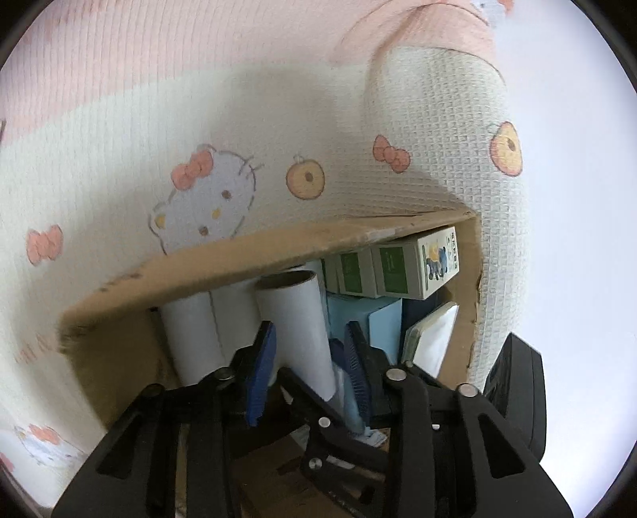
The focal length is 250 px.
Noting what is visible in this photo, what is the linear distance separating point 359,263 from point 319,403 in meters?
0.129

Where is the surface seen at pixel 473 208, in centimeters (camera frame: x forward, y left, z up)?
(21.0, -16.5, 5.9)

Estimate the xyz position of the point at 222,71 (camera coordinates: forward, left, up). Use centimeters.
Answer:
(21.4, 11.2, 23.8)

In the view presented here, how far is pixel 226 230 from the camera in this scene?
251 millimetres

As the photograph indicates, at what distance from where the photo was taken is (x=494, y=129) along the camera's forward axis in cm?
16.8

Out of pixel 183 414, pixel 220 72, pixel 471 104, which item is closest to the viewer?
pixel 183 414

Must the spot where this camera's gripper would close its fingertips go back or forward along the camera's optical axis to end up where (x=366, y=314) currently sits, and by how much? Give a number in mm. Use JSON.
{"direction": "forward", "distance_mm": 67}

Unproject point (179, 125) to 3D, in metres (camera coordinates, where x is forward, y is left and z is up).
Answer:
(0.203, 0.145, 0.152)

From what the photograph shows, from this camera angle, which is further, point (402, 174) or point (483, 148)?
point (402, 174)

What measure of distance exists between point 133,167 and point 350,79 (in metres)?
0.299

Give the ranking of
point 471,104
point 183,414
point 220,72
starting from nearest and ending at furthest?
point 183,414 < point 471,104 < point 220,72

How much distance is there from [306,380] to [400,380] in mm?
116

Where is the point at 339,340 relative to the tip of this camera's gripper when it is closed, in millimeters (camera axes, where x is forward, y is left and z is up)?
(109, -26, -41)

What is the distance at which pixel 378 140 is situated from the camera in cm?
27.8

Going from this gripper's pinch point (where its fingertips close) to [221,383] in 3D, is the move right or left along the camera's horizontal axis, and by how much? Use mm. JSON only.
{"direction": "left", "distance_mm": 32}

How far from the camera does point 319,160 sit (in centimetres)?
30.9

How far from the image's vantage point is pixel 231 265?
0.075 m

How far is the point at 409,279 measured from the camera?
189mm

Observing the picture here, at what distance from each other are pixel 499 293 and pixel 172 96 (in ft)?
1.382

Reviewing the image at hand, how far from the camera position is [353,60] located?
0.250m

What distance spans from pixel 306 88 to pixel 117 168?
10.30 inches

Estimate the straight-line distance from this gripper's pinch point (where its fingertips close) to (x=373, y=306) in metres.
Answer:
0.092

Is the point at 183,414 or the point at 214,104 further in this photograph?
the point at 214,104

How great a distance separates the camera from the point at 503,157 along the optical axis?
0.173m

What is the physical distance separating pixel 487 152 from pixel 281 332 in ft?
0.838

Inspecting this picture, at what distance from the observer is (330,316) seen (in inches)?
9.88
